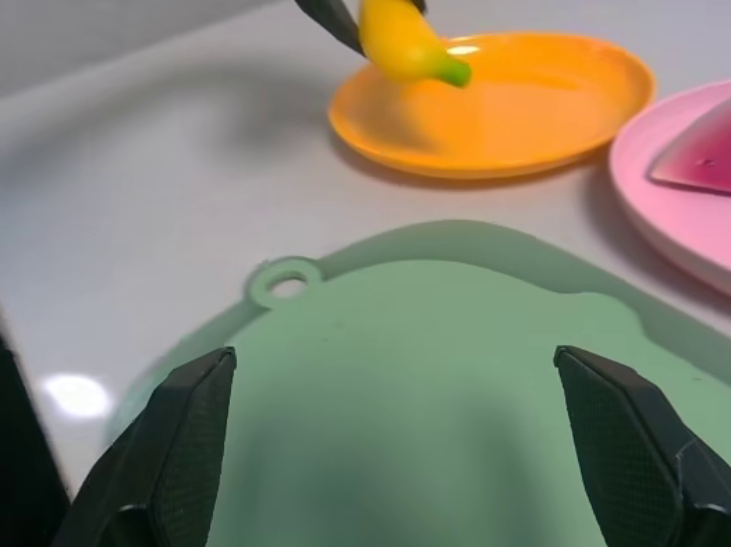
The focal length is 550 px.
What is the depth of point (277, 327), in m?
0.246
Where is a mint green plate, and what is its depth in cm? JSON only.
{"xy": [400, 453], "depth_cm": 19.0}
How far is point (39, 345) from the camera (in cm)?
27.2
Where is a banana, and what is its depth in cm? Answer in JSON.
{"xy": [400, 42], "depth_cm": 27.8}
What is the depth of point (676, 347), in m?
0.205
